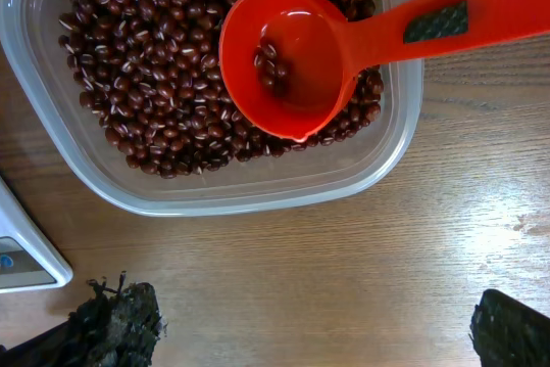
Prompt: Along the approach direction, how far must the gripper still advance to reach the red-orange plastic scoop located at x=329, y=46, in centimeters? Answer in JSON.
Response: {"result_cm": 8.1}

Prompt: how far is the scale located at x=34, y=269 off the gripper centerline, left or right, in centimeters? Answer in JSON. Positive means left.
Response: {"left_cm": 24.0}

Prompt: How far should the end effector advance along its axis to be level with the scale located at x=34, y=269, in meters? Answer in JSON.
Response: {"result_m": 0.145}

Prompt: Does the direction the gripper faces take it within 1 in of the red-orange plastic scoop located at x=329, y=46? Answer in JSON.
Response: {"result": false}

